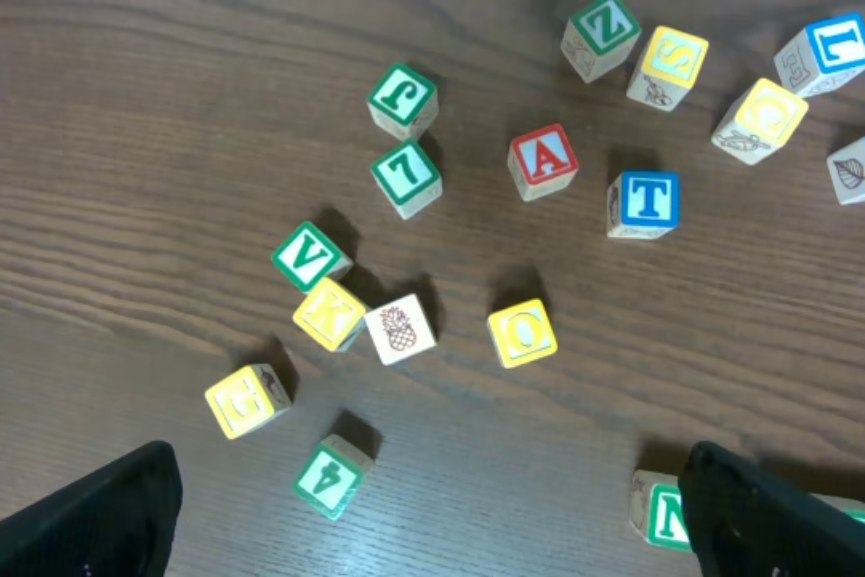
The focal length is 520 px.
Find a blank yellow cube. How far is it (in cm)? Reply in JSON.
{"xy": [249, 399], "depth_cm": 28.0}
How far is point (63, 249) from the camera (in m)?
0.333
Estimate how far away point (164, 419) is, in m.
0.314
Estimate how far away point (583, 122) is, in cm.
31.6
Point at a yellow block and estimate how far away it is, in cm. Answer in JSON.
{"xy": [675, 48], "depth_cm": 28.6}
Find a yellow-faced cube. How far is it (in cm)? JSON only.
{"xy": [519, 326], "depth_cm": 27.5}
